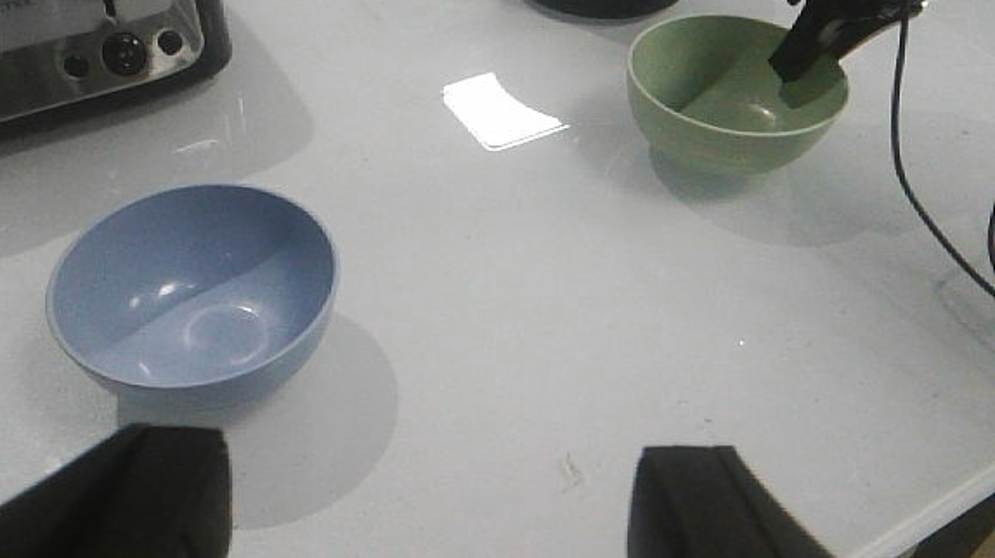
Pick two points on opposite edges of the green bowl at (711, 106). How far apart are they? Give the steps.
Actual size ≈ 12.9 cm
Edge pixels: (630, 95), (846, 95)
Apparent size = 846 - 630 = 216 px
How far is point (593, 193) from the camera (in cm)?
52.6
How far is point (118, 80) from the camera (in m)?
0.54
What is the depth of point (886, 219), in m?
0.51
